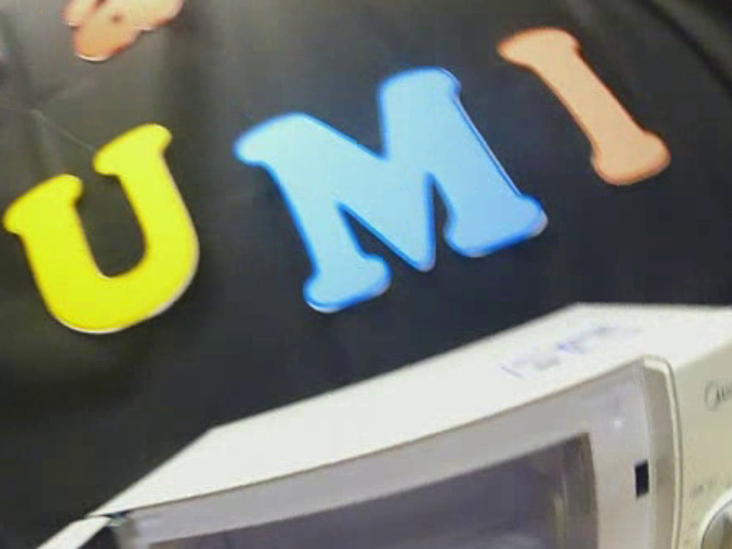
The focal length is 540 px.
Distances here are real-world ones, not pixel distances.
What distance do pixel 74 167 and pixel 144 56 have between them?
0.253 metres

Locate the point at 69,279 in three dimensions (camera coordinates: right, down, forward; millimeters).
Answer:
(-424, -3, 695)

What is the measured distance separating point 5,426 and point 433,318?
2.141 feet

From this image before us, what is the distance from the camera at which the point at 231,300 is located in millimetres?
681

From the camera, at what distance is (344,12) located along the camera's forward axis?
2.531 feet

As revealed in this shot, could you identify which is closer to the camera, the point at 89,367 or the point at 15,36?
the point at 89,367

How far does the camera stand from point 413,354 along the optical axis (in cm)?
65.6

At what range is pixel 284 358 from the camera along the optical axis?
0.663 metres

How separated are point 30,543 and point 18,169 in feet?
2.362

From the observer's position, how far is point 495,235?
0.681m

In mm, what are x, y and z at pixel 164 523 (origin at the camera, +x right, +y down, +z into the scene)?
(-98, 149, 237)

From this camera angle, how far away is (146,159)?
2.397 ft

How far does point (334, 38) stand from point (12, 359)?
0.763 meters

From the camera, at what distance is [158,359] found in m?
0.667

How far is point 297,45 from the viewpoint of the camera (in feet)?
2.487

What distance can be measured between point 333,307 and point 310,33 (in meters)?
0.480

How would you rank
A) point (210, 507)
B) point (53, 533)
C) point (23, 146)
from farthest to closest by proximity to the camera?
point (23, 146) > point (53, 533) > point (210, 507)

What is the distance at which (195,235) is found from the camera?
27.61 inches

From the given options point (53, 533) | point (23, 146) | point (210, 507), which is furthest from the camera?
point (23, 146)

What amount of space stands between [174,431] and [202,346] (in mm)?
138

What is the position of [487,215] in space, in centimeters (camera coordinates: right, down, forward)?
(16.3, -9.0, 68.6)

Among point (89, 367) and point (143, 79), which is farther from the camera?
point (143, 79)

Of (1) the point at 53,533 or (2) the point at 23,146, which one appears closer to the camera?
(1) the point at 53,533
